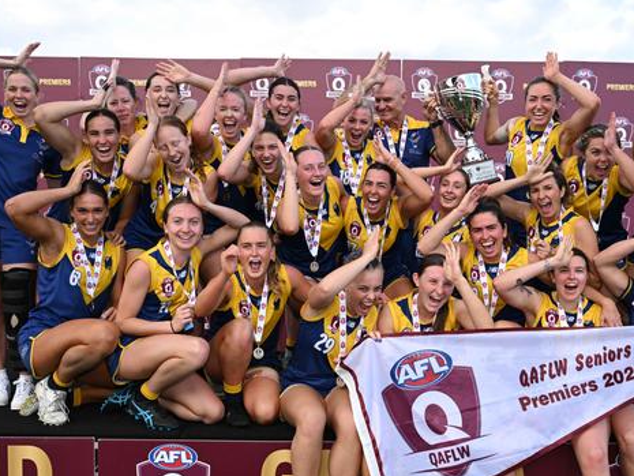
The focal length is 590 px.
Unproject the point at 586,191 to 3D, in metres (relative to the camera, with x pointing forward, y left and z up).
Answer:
(3.97, -1.78, 0.31)

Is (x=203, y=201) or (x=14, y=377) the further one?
(x=14, y=377)

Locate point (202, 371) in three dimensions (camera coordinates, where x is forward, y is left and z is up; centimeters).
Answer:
(367, 72, -84)

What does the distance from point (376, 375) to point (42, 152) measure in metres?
2.47

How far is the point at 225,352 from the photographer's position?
329 centimetres

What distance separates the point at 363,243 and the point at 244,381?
1.14 metres

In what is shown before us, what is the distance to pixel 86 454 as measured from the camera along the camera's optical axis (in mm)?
3004

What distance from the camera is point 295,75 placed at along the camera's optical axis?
6521mm

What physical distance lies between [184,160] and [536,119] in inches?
93.1

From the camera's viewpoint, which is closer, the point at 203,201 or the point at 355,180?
the point at 203,201

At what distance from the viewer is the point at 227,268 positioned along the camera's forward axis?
3.12 metres

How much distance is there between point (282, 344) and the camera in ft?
17.5

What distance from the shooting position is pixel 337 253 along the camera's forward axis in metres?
3.97

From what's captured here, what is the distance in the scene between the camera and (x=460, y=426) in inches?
120

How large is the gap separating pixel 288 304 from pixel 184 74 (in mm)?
1763

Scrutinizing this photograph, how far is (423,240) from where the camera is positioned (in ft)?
11.6

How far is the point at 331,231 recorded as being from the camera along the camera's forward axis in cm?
381

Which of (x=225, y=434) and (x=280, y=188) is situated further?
(x=280, y=188)

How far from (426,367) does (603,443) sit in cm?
93

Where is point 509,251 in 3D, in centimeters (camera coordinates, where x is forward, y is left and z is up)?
(357, -114, -8)

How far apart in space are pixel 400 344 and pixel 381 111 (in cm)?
196
